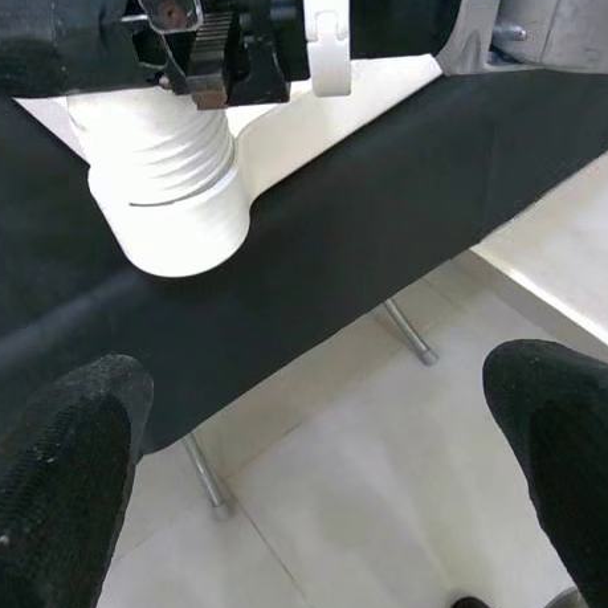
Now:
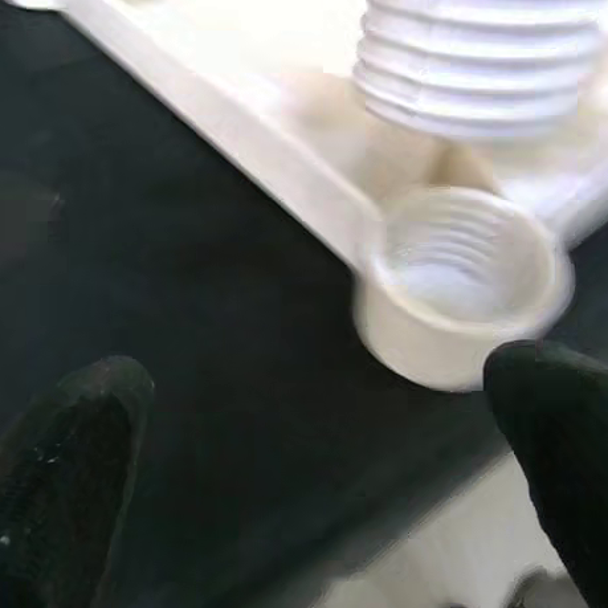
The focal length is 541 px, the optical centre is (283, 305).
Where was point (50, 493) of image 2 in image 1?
on the gripper
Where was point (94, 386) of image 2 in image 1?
on the gripper
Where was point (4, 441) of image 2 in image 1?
on the gripper
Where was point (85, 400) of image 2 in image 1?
on the gripper
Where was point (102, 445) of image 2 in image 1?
on the gripper
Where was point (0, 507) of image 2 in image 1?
on the gripper
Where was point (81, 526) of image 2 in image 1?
on the gripper
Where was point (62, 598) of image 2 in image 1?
on the gripper
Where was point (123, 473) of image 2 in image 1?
on the gripper
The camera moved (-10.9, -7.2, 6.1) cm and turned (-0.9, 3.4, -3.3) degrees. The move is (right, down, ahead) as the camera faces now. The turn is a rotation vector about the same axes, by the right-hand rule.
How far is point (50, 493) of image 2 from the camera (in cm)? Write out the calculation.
Same point in image 1: it moves with the camera, so can't triangulate
Estimated depth ≈ 6.5 cm
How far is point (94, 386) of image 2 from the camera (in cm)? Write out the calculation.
Same point in image 1: it moves with the camera, so can't triangulate
Estimated depth ≈ 8.0 cm
